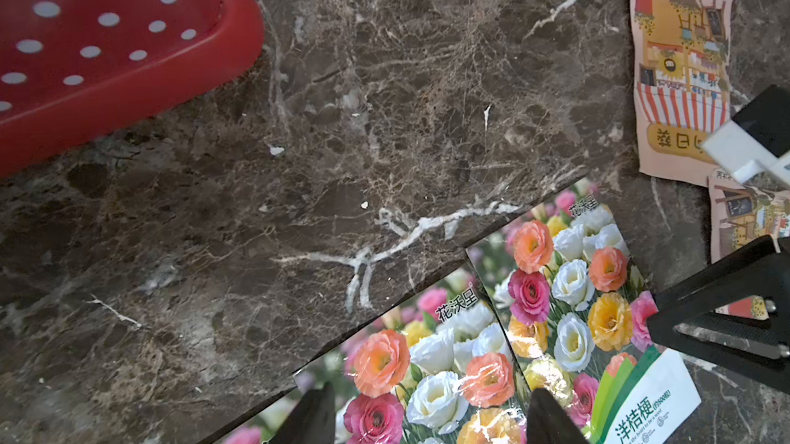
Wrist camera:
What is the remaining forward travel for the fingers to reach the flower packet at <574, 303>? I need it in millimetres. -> 130
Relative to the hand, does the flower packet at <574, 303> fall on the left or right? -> right
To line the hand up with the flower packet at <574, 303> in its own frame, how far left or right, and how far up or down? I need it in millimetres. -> 99 right, 81 down
